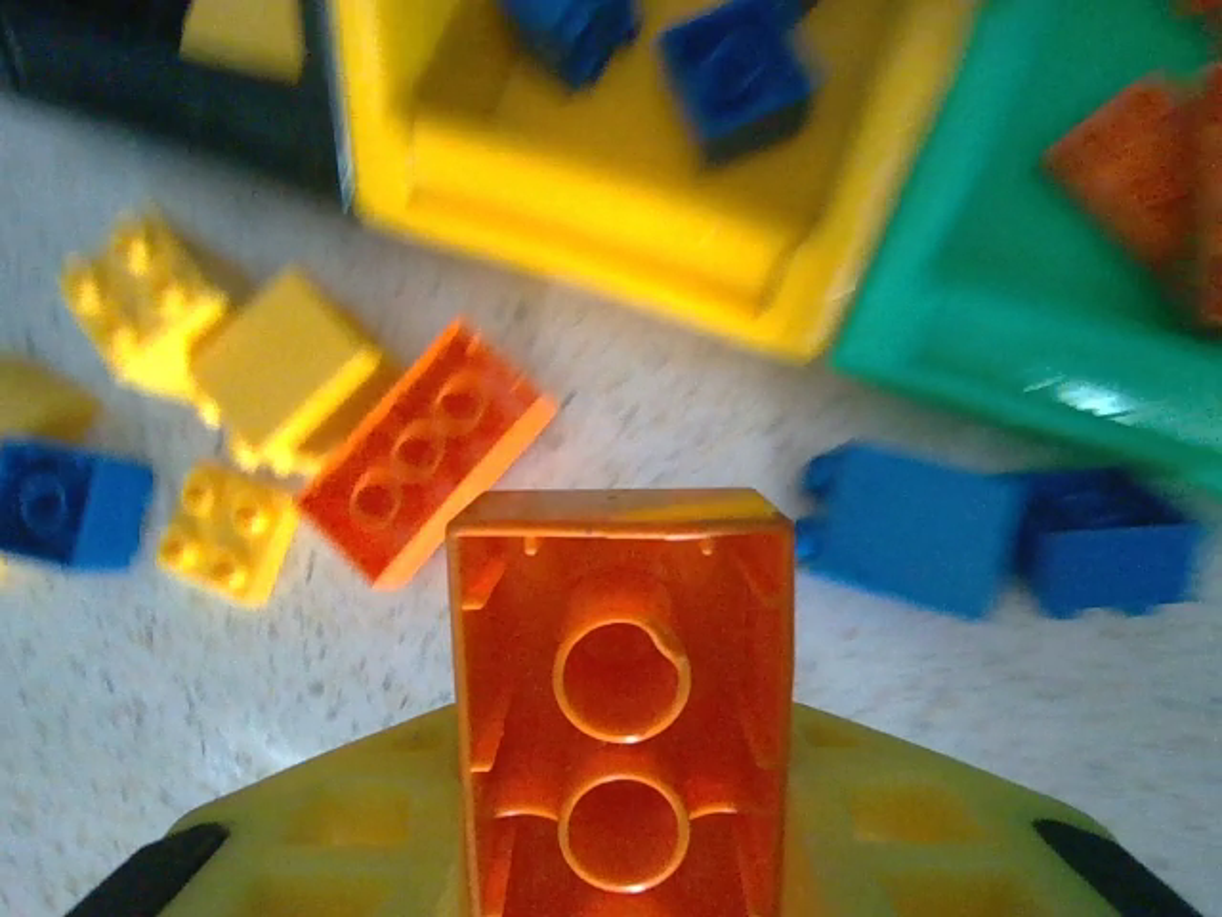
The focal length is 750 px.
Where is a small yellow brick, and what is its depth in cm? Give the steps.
Pixel: (226, 539)
Edges: (207, 589), (251, 480)
Apparent size = sqrt((251 - 207)^2 + (589 - 480)^2) = 118 px
Actual size: about 3.1 cm
Depth = focal length * actual size / apparent size = 750 * 3.1 / 118 = 19.7 cm
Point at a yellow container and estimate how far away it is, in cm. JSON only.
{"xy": [587, 190], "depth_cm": 16.6}
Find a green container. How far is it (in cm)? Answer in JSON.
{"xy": [1003, 310], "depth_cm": 15.1}
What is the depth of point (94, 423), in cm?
22.3
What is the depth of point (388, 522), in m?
0.187
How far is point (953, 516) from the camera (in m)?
0.161
